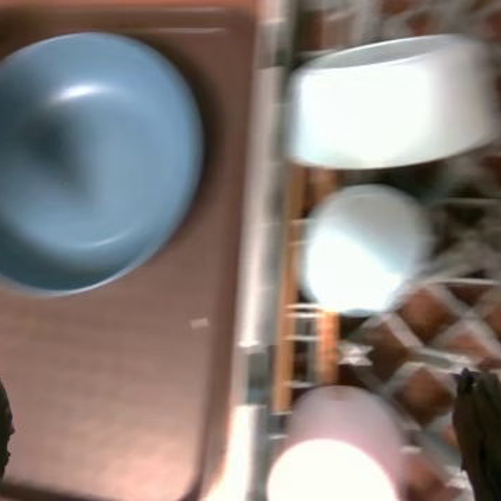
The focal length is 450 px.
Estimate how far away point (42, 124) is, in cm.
38.8
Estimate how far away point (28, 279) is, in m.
0.328
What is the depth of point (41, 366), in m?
0.357
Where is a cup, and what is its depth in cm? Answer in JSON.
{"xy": [394, 103], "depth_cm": 22.2}
